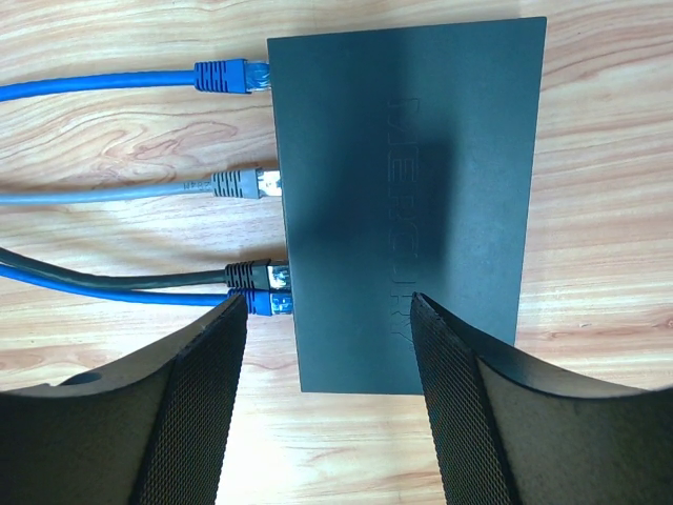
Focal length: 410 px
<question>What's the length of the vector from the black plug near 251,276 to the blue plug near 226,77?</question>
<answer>Approx. 8.7 cm</answer>
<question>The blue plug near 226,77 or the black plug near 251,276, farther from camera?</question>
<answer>The black plug</answer>
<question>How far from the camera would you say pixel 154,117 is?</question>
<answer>Approx. 18.8 cm</answer>
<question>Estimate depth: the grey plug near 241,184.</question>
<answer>Approx. 17.8 cm</answer>
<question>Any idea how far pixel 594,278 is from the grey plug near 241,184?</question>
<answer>Approx. 17.0 cm</answer>
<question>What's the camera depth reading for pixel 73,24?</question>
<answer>Approx. 17.8 cm</answer>
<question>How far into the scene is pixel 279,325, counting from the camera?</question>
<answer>Approx. 21.8 cm</answer>
